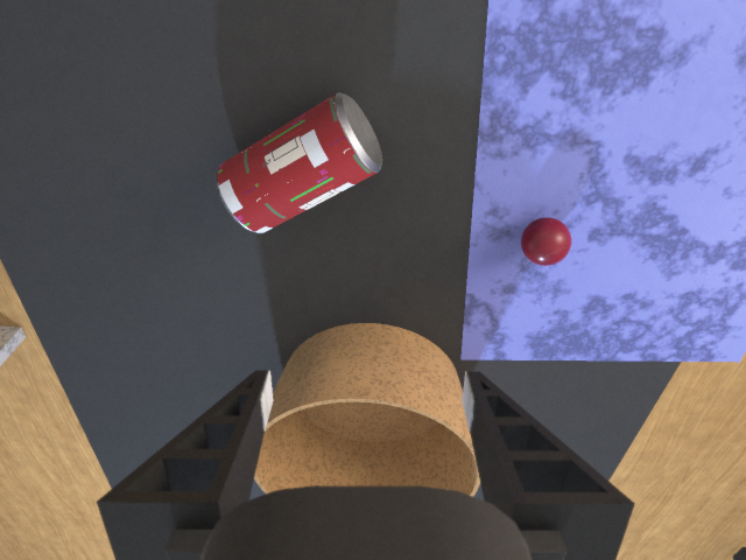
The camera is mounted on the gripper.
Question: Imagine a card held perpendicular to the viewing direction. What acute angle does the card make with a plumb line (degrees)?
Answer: 53 degrees

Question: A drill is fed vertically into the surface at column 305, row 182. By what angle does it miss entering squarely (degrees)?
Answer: 7 degrees

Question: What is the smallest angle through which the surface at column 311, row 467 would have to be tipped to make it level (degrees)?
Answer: 83 degrees

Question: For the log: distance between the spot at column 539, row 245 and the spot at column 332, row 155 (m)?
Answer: 0.193 meters

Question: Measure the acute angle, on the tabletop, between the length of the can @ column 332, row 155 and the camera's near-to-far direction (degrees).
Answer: 55 degrees

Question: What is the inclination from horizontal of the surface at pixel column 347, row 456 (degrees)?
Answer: 81 degrees

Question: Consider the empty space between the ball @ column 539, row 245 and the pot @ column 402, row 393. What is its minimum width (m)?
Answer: 0.147 meters

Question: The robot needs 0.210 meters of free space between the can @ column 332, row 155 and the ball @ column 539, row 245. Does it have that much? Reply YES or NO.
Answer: NO

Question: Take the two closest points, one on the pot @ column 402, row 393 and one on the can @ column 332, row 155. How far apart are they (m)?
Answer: 0.146 meters

